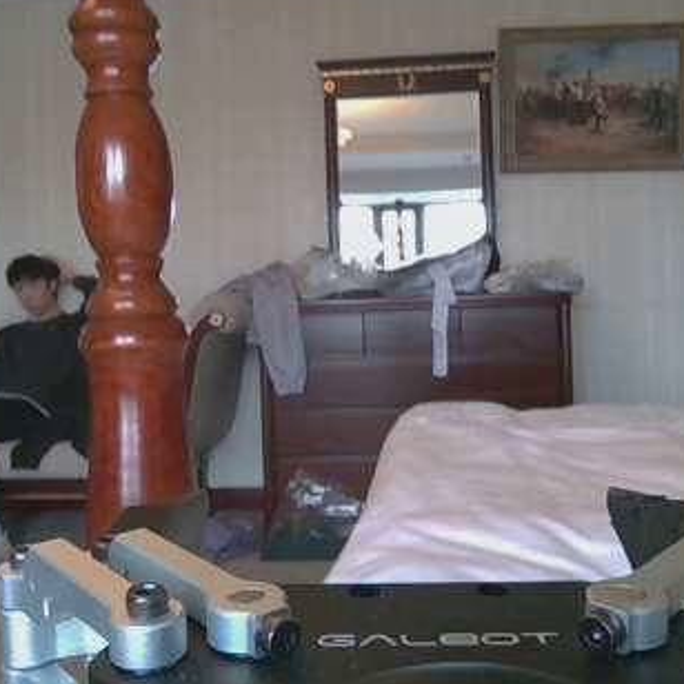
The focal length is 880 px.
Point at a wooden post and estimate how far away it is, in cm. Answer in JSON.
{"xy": [134, 338], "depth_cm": 70.8}
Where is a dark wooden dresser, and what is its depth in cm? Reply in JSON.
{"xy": [509, 340], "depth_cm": 321.7}
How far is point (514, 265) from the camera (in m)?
3.364
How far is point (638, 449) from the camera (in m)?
1.269
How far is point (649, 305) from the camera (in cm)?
365.3
